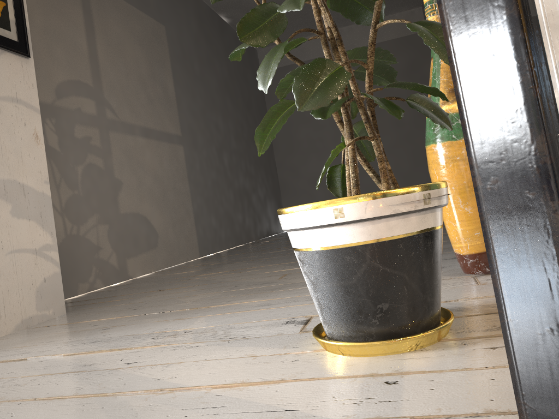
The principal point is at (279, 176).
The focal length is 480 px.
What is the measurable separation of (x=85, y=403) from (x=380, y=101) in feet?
2.58

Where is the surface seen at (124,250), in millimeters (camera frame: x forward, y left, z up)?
(3422, 1096, -522)

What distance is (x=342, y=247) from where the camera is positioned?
2.90 ft

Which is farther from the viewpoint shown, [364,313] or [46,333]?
[46,333]

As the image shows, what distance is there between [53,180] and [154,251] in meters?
1.14

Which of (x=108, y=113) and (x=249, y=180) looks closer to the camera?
(x=108, y=113)

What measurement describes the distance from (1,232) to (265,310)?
1150mm

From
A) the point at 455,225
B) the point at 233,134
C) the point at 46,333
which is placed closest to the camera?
the point at 455,225

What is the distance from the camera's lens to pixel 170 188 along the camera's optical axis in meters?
4.24

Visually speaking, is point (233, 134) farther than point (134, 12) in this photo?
Yes

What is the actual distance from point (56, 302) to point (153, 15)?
10.4ft

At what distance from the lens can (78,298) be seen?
2.76 m

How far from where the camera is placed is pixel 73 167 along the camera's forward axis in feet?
10.0

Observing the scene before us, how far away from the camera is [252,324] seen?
131 cm

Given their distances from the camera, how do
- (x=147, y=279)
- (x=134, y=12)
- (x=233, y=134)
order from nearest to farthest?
1. (x=147, y=279)
2. (x=134, y=12)
3. (x=233, y=134)

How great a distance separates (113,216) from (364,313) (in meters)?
2.80

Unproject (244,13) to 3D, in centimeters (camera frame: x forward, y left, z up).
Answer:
(644, 46, 218)

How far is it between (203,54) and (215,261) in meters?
2.77

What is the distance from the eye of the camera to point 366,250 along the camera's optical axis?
872mm

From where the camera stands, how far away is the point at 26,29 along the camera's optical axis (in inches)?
87.4

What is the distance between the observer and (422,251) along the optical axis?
35.2 inches

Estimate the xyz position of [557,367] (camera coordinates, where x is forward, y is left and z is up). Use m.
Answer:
(0.43, -0.25, -0.17)

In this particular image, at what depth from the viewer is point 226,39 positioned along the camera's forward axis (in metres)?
6.47
